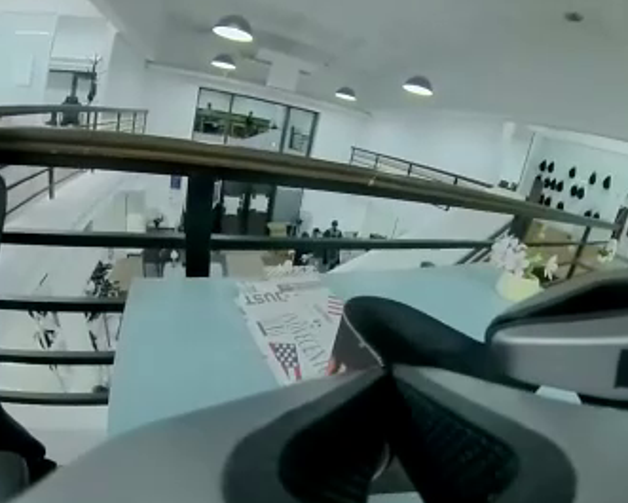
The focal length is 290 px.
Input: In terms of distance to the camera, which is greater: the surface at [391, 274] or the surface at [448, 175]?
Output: surface at [448, 175]
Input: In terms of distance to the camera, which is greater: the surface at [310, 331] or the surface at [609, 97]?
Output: surface at [609, 97]
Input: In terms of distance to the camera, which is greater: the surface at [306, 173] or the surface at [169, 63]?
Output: surface at [169, 63]
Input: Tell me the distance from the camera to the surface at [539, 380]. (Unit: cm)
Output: 9.2
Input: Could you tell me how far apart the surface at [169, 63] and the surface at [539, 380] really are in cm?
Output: 756.7
